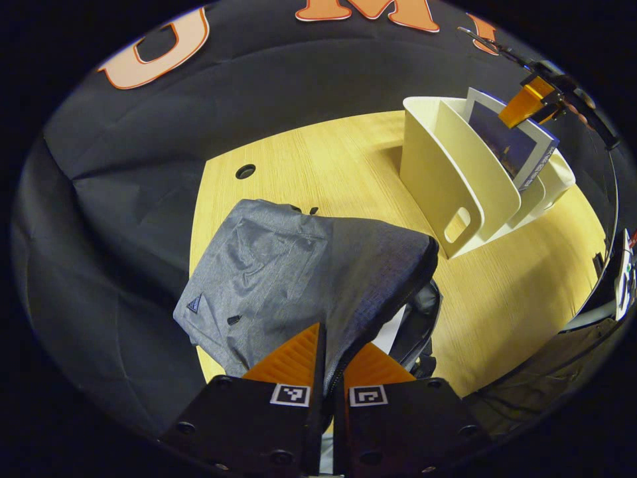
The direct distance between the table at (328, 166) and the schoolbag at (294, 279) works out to 29.0 cm.
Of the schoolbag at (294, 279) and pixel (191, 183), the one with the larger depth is pixel (191, 183).
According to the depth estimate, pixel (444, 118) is 26.4 cm from the camera.
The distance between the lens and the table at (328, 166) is 44.4 cm.
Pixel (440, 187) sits 27.0 cm from the camera.
